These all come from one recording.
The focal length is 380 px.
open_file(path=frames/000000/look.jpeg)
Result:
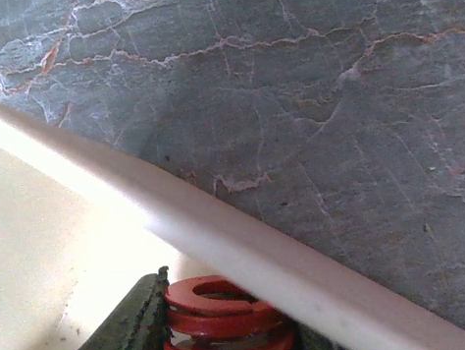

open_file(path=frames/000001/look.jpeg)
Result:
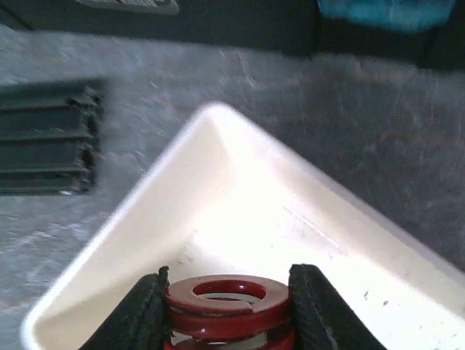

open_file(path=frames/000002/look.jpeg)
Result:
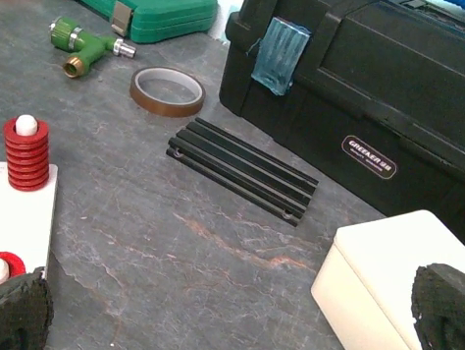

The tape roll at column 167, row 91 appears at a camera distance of 491 mm.
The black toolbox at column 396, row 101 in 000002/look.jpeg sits 366 mm from the camera.
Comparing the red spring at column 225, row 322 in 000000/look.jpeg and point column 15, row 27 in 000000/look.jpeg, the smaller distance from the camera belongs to the red spring at column 225, row 322 in 000000/look.jpeg.
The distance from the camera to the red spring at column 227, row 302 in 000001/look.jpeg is 84 mm.
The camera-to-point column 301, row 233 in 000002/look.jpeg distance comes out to 375 mm.
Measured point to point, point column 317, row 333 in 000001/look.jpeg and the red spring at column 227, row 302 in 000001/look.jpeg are 23 mm apart.
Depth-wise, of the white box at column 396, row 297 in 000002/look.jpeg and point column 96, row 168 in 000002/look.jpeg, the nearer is the white box at column 396, row 297 in 000002/look.jpeg.
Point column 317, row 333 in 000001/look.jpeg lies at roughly 67 mm from the camera.
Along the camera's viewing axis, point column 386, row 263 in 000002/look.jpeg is 273 mm out.
